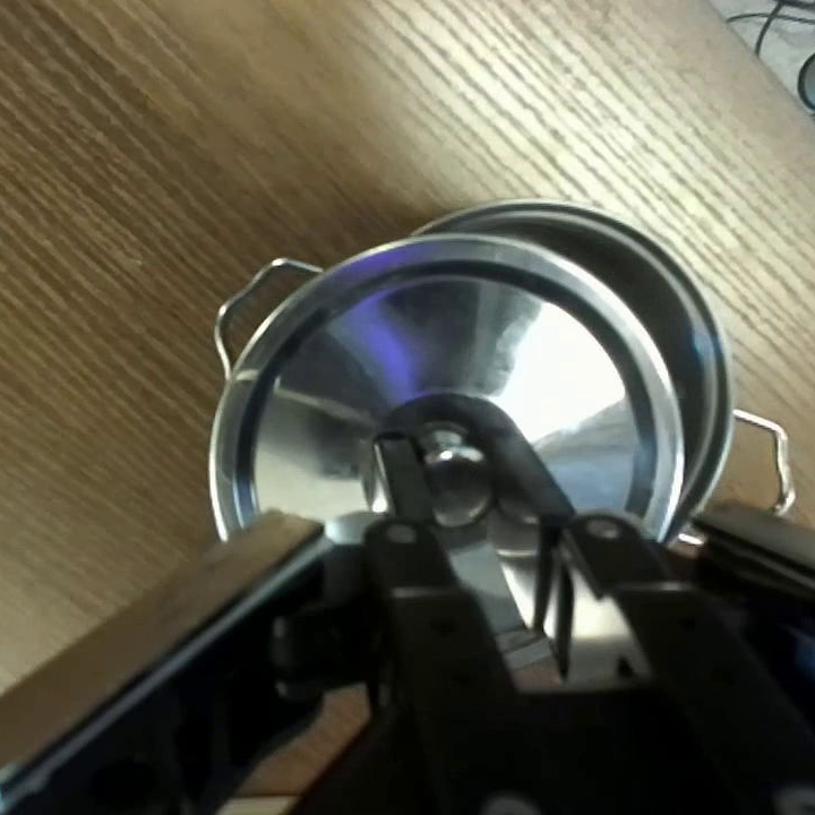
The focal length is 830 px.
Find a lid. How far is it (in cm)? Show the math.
Location: (466, 315)
Opposite edges: (226, 386), (671, 385)
Span in pixels = √((671 − 226)² + (386 − 385)²) = 445 px
Actual span ≈ 10.0 cm
Depth = focal length × actual span / span in pixels = 830 × 10.0 / 445 = 18.7 cm
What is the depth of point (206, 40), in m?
0.205
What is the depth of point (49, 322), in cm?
22.0
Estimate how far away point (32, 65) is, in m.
0.204
